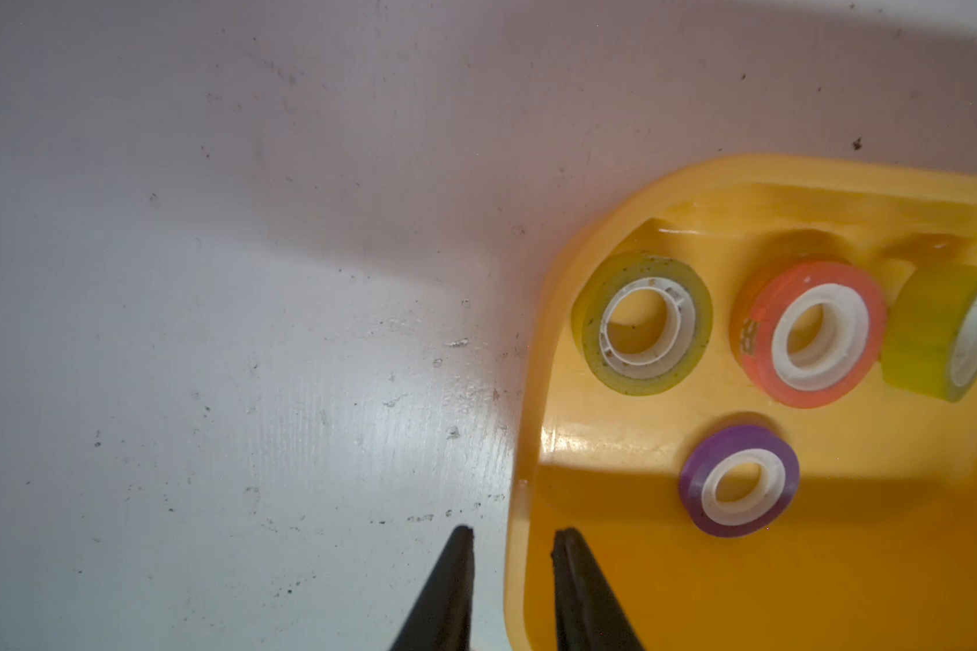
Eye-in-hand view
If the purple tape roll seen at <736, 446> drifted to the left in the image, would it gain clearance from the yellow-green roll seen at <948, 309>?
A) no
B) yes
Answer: B)
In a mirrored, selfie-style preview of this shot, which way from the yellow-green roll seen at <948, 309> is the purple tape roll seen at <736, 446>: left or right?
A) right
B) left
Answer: A)
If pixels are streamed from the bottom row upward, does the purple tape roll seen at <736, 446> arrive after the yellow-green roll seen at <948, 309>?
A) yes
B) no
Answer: B)
